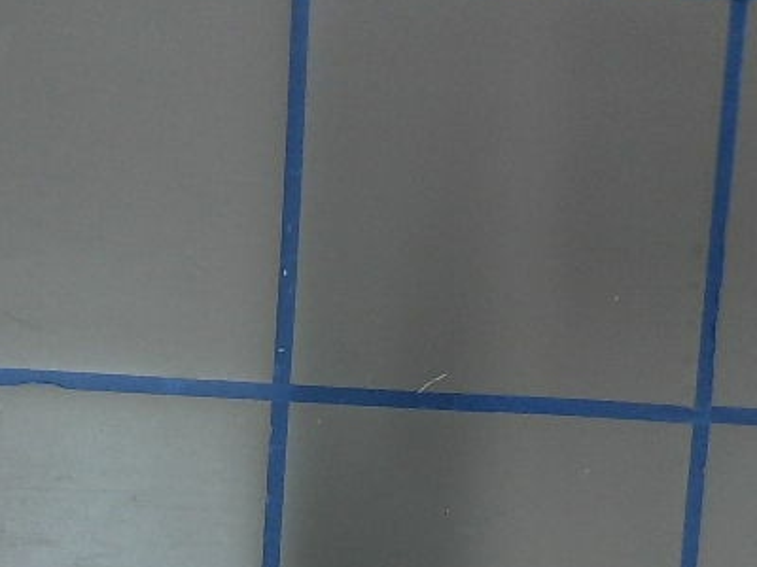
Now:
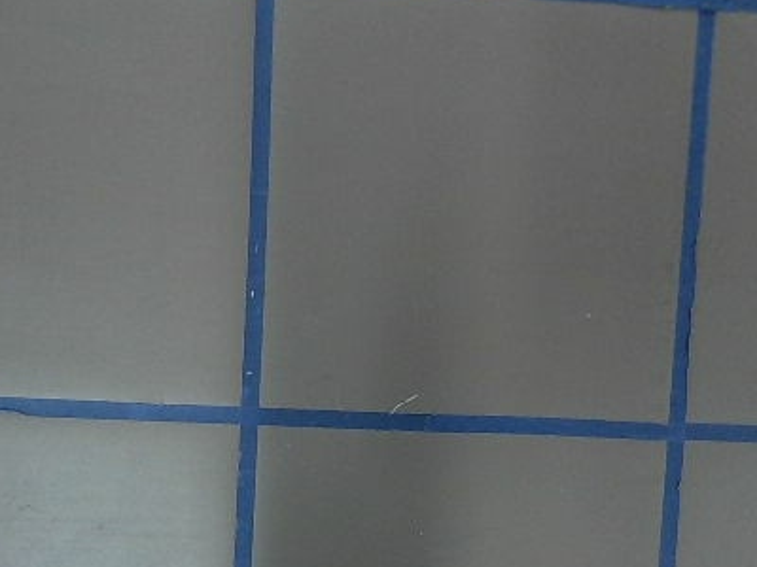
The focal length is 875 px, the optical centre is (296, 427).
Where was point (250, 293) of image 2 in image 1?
[283, 272]
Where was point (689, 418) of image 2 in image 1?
[715, 402]
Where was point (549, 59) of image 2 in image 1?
[582, 44]
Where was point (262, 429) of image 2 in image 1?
[292, 406]
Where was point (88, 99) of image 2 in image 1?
[128, 80]
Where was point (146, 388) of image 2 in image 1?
[181, 364]
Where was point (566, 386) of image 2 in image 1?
[593, 367]
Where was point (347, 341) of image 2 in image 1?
[377, 320]
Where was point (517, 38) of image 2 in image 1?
[550, 23]
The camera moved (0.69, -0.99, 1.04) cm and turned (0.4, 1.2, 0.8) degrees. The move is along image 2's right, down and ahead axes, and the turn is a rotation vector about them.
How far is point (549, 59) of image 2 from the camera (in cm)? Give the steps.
Match in image 1: (582, 44)
Lens distortion: small
With the camera's turn undone = (582, 44) rotated by (-0.4, -1.2, -0.8) degrees = (556, 50)
Parallax in y = 50 − 59 = -9 px, too small to triangulate
Estimated depth ≈ 48.0 cm
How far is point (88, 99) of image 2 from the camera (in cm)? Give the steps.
Match in image 1: (128, 80)
Lens distortion: small
With the camera's turn undone = (128, 80) rotated by (-0.4, -1.2, -0.8) degrees = (105, 88)
Parallax in x = 105 − 88 = 17 px
Pixels from centre = 105 − 296 = -191 px
Depth = (focal length × move right − pixels from centre × move ahead) ÷ parallax = (875 × 0.69 − (-191) × 1.04) ÷ 17 = (603.75 − (-198.64)) ÷ 17 = 802.39 ÷ 17 = 47.2 cm
